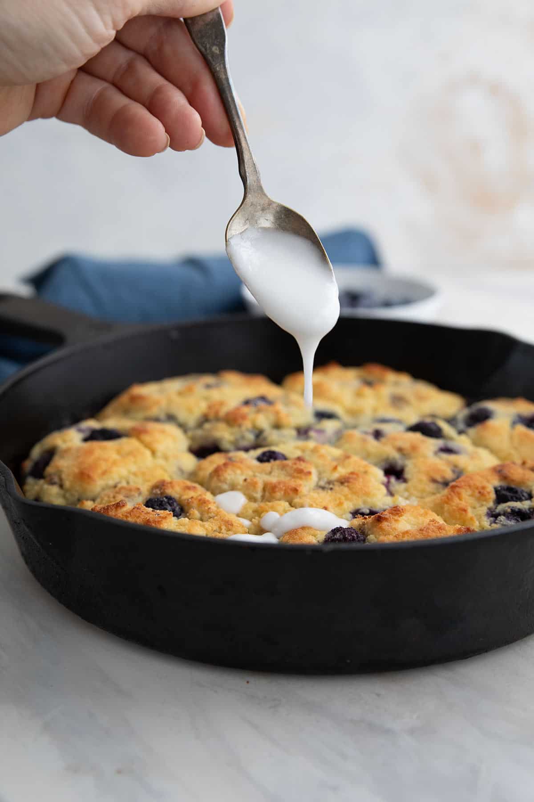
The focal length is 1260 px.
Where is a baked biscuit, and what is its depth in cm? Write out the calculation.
Position in the image: (226, 411)
Edges: (111, 402), (338, 423)
Span in the image = √((338 − 111)² + (423 − 402)²) = 228 px
True span ≈ 10.7 cm
Depth = focal length × true span / span in the image = 1260 × 10.7 / 228 = 59.1 cm
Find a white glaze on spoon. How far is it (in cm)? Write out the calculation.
Position in the image: (289, 286)
Edges: (255, 228), (311, 400)
Span in the image = √((311 − 255)² + (400 − 228)²) = 181 px
True span ≈ 7.3 cm
Depth = focal length × true span / span in the image = 1260 × 7.3 / 181 = 50.8 cm
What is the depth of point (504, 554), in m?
0.429
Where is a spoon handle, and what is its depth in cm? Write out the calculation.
Position in the image: (220, 71)
Edges: (203, 14), (257, 189)
Span in the image = √((257 − 203)² + (189 − 14)²) = 183 px
True span ≈ 7.4 cm
Depth = focal length × true span / span in the image = 1260 × 7.4 / 183 = 51.0 cm
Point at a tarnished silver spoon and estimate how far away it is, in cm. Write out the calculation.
Position in the image: (249, 172)
Edges: (199, 15), (328, 270)
Span in the image = √((328 − 199)² + (270 − 15)²) = 286 px
True span ≈ 11.6 cm
Depth = focal length × true span / span in the image = 1260 × 11.6 / 286 = 51.1 cm
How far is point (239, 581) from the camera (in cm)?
42.3
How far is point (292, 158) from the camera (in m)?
1.011
